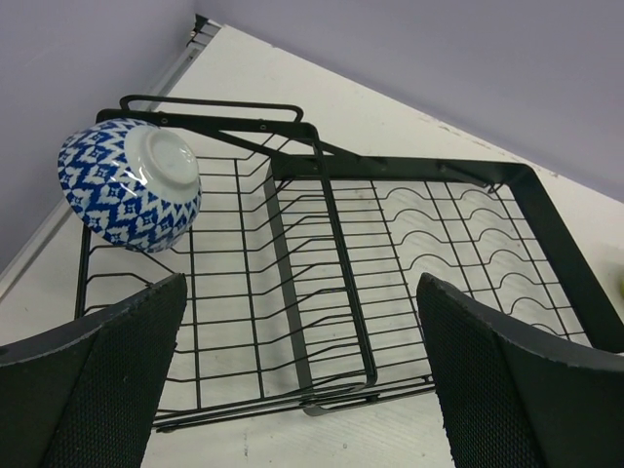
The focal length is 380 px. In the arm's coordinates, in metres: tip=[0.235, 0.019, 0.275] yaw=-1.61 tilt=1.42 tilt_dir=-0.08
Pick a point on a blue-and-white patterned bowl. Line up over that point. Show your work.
Blue-and-white patterned bowl: pixel (129, 175)
Going straight down, the gripper lands at: (231, 408)
Gap right in the picture ≈ -0.103 m
Gap up in the picture ≈ 0.122 m
Picture right, in the arm's axes = (cos(yaw), sin(yaw)) = (cos(-1.61), sin(-1.61)) = (-0.039, -0.999)
Picture up, in the arm's axes = (-sin(yaw), cos(yaw)) = (0.999, -0.039)
Move = gap right · picture right + gap up · picture up = -0.103 · (-0.039, -0.999) + 0.122 · (0.999, -0.039) = (0.126, 0.098) m
Target = tip + move = (0.235, 0.019) + (0.126, 0.098) = (0.361, 0.117) m
Distance to move = √(0.126² + 0.098²) = 0.160 m
Already lined up (within 0.02 m)? 0.160 ≥ 0.02, so no
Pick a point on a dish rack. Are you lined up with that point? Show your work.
Dish rack: pixel (287, 288)
Going straight down, the gripper lands at: (231, 408)
Gap right in the picture ≈ 0.041 m
Gap up in the picture ≈ 0.113 m
Picture right, in the arm's axes = (cos(yaw), sin(yaw)) = (cos(-1.61), sin(-1.61)) = (-0.039, -0.999)
Picture up, in the arm's axes = (-sin(yaw), cos(yaw)) = (0.999, -0.039)
Move = gap right · picture right + gap up · picture up = 0.041 · (-0.039, -0.999) + 0.113 · (0.999, -0.039) = (0.111, -0.045) m
Target = tip + move = (0.235, 0.019) + (0.111, -0.045) = (0.346, -0.026) m
Distance to move = √(0.111² + (-0.045)²) = 0.120 m
Lined up (within 0.02 m)? 0.120 ≥ 0.02, so no
